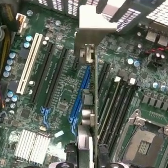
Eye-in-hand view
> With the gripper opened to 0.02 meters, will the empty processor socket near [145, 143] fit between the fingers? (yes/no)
no
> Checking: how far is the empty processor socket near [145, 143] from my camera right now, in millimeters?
It's about 290 millimeters away.
